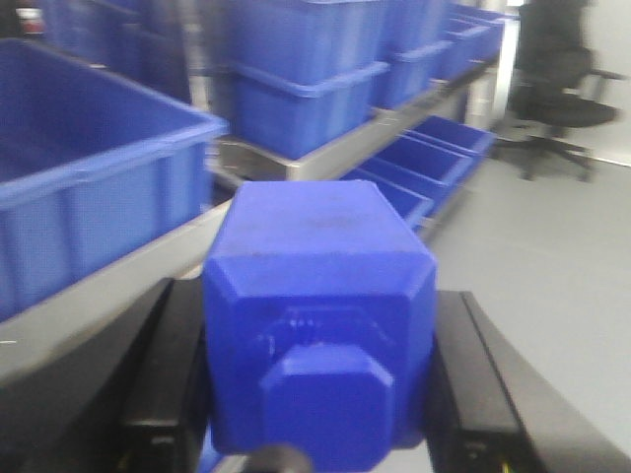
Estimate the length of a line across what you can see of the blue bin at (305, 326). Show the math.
True span ≈ 4.1 cm
Edge pixels: (206, 326), (432, 326)
Apparent span = 432 - 206 = 226 px
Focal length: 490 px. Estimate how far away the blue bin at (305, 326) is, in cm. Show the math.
Distance = focal length · true span / apparent span = 490 · 4.1 / 226 = 8.9 cm
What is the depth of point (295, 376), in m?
0.081
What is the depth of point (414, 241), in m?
0.095
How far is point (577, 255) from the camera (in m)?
2.315
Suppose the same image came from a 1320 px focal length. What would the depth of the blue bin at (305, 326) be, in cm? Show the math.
Distance = focal length · true span / apparent span = 1320 · 4.1 / 226 = 23.9 cm
